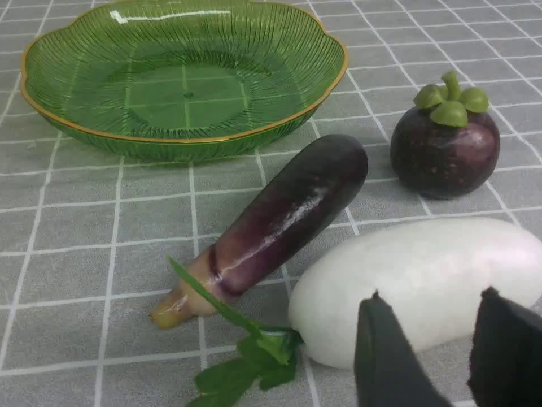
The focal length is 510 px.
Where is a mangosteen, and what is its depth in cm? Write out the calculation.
Pixel: (445, 144)
Endpoints: (417, 192), (481, 89)
Span in the image = √((481 − 417)² + (192 − 89)²) = 121 px
Physical span ≈ 7.1 cm
Depth = focal length × physical span ÷ span in the image = 510 × 7.1 ÷ 121 = 29.9 cm
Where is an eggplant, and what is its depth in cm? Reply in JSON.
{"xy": [284, 220], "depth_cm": 27.2}
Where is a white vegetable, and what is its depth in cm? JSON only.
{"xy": [425, 271], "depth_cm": 21.6}
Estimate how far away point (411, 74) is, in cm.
44.8
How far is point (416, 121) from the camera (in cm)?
30.9
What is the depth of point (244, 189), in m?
0.339
